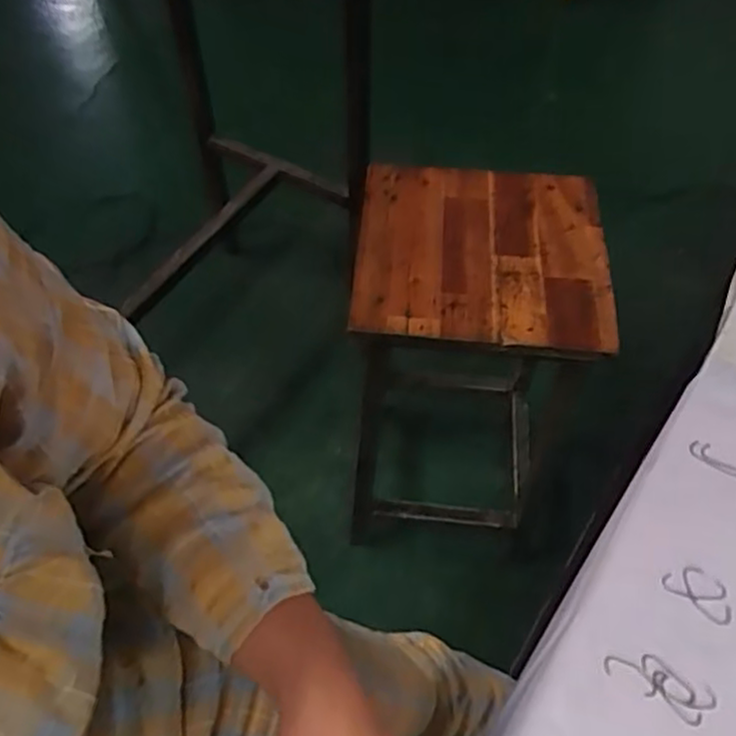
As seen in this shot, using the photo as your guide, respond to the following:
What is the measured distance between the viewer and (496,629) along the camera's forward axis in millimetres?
1149

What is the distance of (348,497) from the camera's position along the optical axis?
1.30 meters

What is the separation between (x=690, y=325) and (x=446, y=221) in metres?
0.79

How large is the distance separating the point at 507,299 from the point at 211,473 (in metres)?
0.51

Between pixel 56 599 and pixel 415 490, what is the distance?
112.7cm

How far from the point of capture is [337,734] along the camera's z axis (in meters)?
0.30

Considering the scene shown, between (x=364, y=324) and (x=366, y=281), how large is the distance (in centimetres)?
6.9

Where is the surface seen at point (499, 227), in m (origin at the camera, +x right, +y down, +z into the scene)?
(0.166, -0.177, 0.890)

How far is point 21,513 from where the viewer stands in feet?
0.84

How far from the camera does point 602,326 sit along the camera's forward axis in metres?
0.81

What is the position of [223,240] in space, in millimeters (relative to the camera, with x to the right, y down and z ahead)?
(-350, -309, 1704)

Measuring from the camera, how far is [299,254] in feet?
5.57

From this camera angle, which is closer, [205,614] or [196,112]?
[205,614]

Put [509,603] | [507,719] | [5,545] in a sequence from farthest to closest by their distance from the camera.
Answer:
[509,603], [507,719], [5,545]

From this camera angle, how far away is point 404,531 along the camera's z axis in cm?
129.6

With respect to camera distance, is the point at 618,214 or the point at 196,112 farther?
the point at 618,214

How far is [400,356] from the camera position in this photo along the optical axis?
4.457ft

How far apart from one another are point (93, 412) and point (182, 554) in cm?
8.6

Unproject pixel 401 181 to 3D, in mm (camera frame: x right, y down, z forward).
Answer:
(45, -246, 929)

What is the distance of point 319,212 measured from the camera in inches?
67.01

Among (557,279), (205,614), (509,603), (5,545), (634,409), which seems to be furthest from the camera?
(634,409)

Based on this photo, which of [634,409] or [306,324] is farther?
[306,324]

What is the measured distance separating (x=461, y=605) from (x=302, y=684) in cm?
91.9
